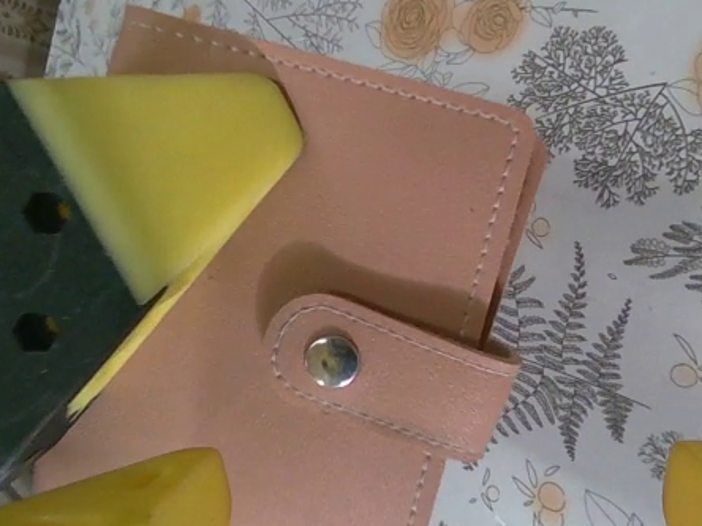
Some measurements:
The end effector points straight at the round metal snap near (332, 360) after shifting two centimetres to the left and one centimetre up.
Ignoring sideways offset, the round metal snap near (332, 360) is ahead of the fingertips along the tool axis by two centimetres.
